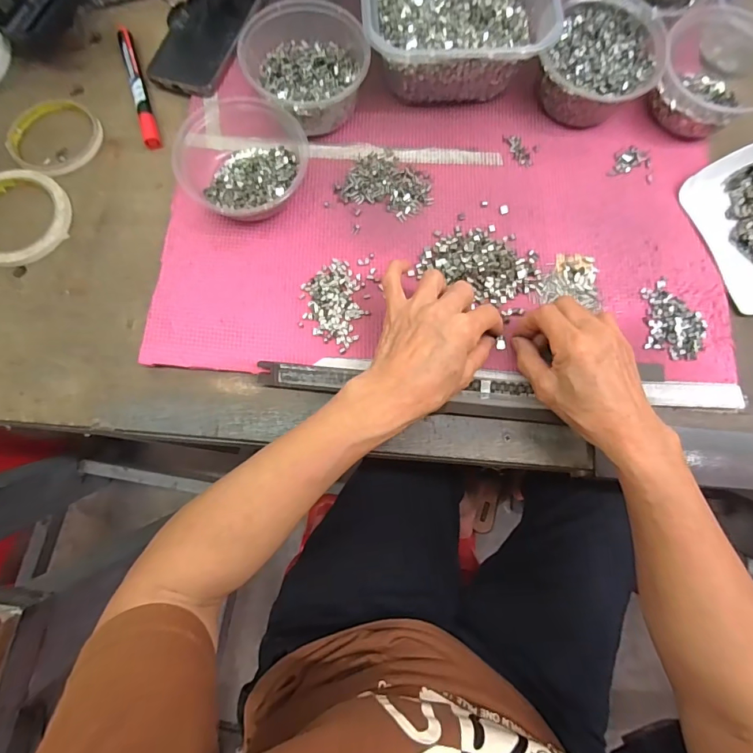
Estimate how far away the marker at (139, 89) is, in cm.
44.2
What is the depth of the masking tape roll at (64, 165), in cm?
43.1
